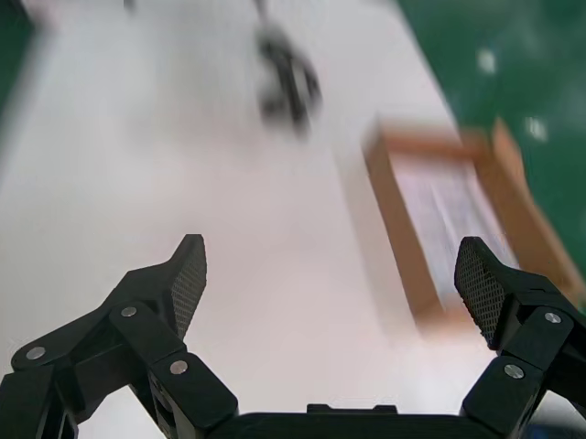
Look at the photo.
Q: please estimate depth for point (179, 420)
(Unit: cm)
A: 7.6 cm
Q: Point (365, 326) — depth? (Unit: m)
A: 0.383 m
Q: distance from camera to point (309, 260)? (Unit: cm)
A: 41.1 cm
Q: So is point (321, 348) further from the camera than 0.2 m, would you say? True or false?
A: True
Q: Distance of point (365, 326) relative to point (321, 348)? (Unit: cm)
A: 5.0 cm
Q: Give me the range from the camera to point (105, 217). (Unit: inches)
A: 15.7 in
